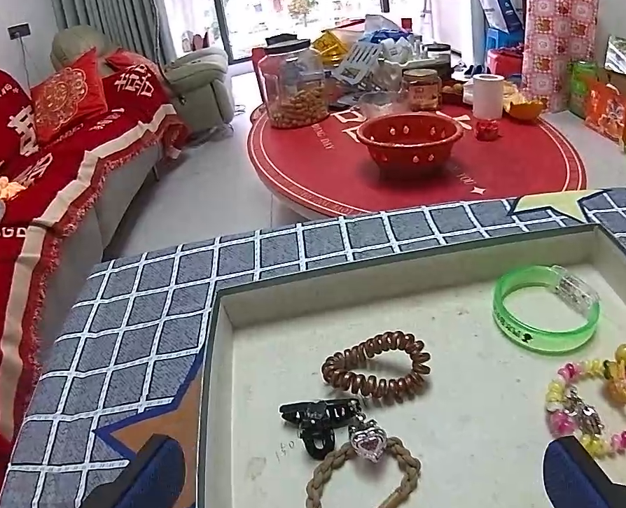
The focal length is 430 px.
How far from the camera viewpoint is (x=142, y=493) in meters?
0.082

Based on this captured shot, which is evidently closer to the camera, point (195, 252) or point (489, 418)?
point (489, 418)

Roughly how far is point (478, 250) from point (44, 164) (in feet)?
4.845

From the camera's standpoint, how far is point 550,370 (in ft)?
0.716

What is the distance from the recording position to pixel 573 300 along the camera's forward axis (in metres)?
0.255

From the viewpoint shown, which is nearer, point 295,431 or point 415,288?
point 295,431

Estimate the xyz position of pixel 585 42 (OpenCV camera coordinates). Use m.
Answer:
(1.488, -1.290, 1.905)

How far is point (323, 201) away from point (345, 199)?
0.037m

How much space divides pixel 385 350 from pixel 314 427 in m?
0.063

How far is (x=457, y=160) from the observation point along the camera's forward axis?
2.445 feet

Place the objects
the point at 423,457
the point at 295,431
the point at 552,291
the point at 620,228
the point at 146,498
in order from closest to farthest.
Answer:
the point at 146,498 < the point at 423,457 < the point at 295,431 < the point at 552,291 < the point at 620,228

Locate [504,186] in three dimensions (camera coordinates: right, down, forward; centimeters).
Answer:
(30.4, -11.6, 64.5)

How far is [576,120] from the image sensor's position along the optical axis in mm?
2044

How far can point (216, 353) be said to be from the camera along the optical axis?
25.3cm

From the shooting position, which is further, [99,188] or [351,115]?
[99,188]

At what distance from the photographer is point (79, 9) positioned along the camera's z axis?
248.1 cm

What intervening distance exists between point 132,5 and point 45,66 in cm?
74.2

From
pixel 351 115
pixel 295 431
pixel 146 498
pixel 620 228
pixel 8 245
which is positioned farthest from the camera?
pixel 351 115

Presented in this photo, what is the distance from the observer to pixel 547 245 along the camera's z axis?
0.283m

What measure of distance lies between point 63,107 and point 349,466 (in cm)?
204.9

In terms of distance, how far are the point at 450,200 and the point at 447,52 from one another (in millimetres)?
868

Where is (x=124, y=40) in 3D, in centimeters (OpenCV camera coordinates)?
(-139.3, -158.9, 267.6)

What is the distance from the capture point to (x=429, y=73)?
97.3cm
